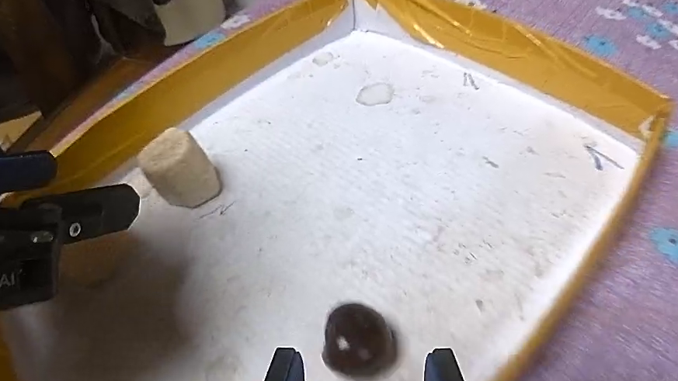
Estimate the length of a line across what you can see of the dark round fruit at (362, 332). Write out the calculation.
Physical size: about 2.7 cm
Endpoints: (358, 380), (365, 305)
Apparent size = sqrt((365 - 358)^2 + (380 - 305)^2) = 75 px
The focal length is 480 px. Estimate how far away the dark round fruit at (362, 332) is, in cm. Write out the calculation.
Depth = focal length * physical size / apparent size = 480 * 2.7 / 75 = 17.3 cm
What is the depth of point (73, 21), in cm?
77.4
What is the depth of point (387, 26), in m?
0.30
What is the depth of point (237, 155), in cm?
24.8
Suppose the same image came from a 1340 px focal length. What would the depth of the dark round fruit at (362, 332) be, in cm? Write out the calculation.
Depth = focal length * physical size / apparent size = 1340 * 2.7 / 75 = 48.2 cm
